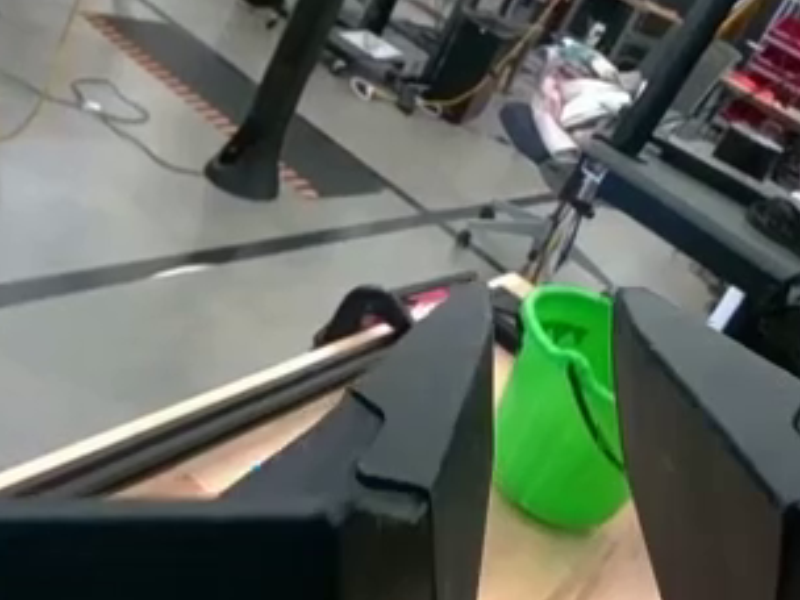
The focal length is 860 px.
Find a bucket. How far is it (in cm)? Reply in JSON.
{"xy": [561, 480], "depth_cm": 60.1}
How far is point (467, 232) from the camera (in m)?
3.488
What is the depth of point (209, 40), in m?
4.084
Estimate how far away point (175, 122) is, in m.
3.137
